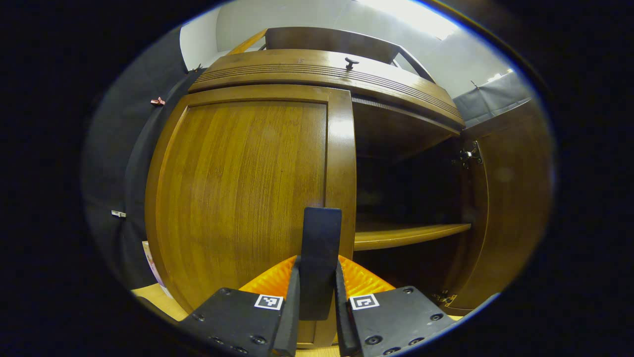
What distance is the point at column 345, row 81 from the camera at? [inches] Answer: about 7.3 inches
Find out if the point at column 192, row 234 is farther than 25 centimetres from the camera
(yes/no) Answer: no
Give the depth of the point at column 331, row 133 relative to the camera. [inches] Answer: about 6.6 inches
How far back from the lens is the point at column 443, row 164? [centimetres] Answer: about 29.0 centimetres
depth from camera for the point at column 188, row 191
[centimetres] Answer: about 14.1 centimetres
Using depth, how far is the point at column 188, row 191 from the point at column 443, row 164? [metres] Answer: about 0.486 metres
